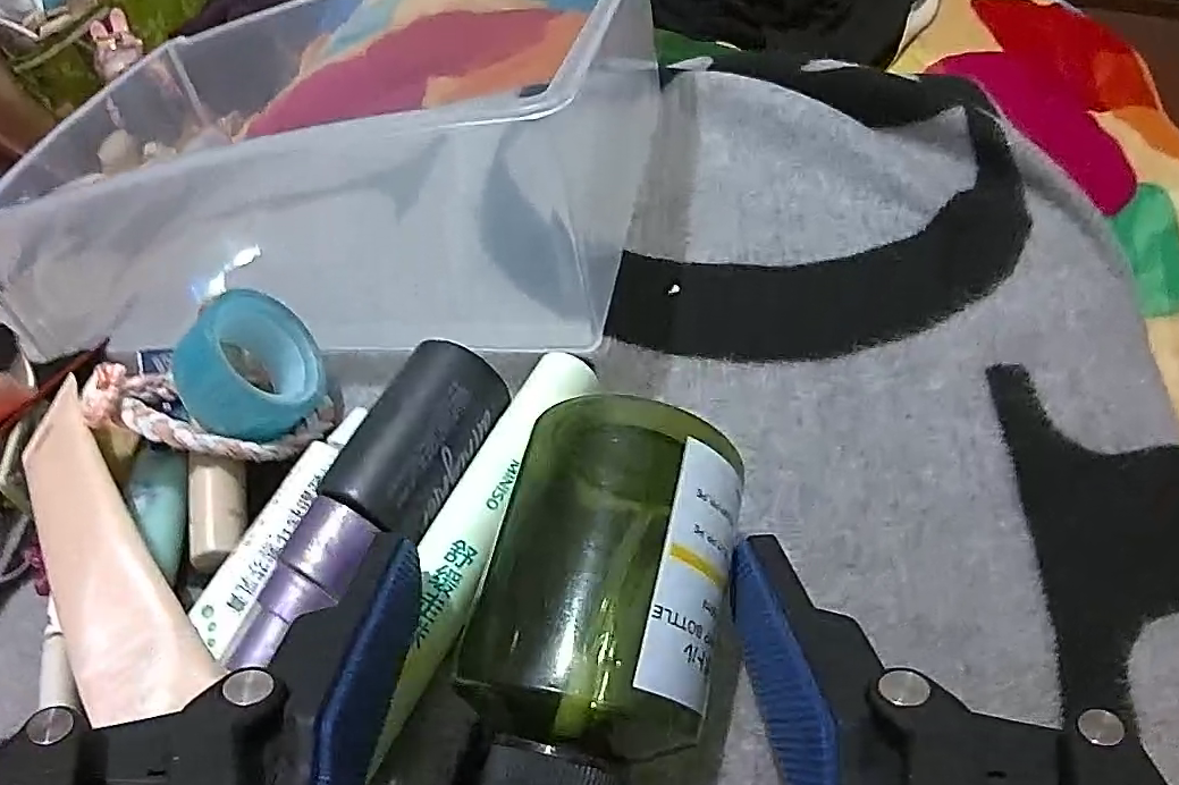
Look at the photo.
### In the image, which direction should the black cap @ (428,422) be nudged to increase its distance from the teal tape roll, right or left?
right

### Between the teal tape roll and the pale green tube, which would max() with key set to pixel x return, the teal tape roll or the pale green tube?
the pale green tube

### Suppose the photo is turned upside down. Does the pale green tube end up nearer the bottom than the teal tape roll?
no

